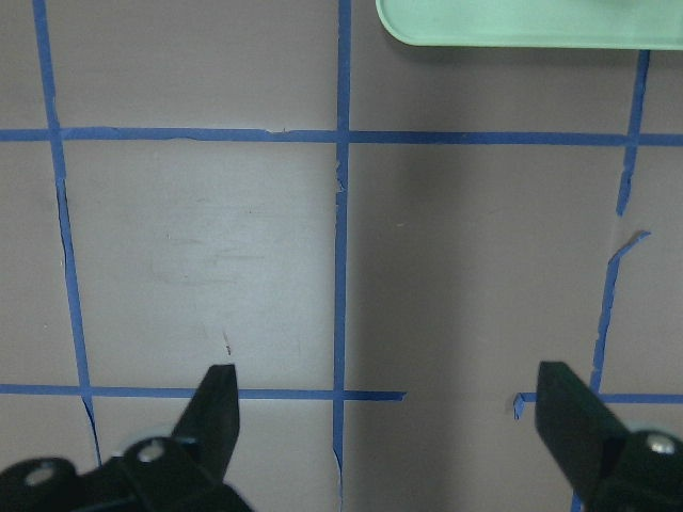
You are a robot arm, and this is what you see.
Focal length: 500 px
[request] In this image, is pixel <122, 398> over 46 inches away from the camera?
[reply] no
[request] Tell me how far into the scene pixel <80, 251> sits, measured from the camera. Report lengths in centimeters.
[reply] about 43.6 centimeters
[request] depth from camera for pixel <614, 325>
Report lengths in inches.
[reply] about 17.8 inches
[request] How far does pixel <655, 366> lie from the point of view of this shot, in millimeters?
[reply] about 461 millimeters
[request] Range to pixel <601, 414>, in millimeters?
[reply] about 113 millimeters
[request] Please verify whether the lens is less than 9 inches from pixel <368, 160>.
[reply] no
